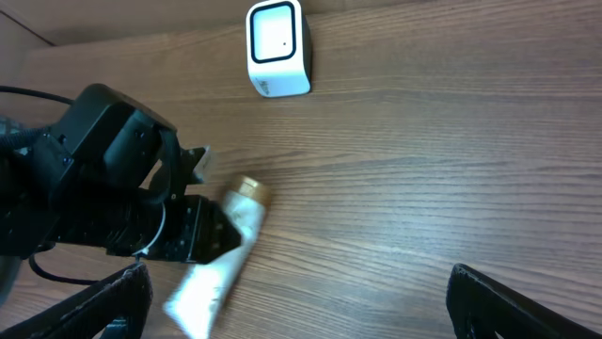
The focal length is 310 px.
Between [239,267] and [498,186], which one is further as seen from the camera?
[239,267]

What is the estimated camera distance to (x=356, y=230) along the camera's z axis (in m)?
0.400

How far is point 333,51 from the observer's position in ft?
1.630

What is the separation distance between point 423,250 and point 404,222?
0.039m

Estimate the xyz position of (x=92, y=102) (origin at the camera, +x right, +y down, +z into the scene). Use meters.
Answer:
(-0.147, -0.047, 0.216)

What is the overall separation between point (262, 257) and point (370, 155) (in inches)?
8.17

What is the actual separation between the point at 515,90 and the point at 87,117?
465 mm

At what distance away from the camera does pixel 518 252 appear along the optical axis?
0.335m

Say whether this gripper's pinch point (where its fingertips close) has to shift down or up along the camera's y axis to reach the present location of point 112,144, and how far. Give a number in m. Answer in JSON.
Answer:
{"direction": "up", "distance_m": 0.052}

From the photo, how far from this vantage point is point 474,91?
403 mm

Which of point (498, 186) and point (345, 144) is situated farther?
point (345, 144)

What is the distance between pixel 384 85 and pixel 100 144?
0.370 metres

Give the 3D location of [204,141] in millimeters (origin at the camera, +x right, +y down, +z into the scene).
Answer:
(-162, -46, 529)

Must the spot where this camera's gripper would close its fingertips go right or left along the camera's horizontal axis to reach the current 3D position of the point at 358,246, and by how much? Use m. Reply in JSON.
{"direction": "right", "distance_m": 0.078}

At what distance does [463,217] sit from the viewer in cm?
36.3

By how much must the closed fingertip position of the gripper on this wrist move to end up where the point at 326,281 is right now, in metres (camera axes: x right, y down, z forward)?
(0.037, 0.111, 0.298)

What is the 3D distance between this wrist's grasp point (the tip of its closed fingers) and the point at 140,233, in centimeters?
22.9

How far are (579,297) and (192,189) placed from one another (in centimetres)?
51.2

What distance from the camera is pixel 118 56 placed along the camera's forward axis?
0.687m

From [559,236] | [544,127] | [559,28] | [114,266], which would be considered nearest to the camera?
[559,236]

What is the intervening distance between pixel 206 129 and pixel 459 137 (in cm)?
39.8

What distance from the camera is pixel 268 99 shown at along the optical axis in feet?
1.676

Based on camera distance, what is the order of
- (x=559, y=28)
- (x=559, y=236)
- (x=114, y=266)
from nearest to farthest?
1. (x=559, y=236)
2. (x=559, y=28)
3. (x=114, y=266)

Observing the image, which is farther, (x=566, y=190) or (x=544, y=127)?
(x=544, y=127)

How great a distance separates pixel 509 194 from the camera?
35.4 cm

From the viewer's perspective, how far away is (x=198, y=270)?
15.65 inches

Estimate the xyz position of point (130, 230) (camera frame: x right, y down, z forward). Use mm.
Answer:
(-147, 54, 266)
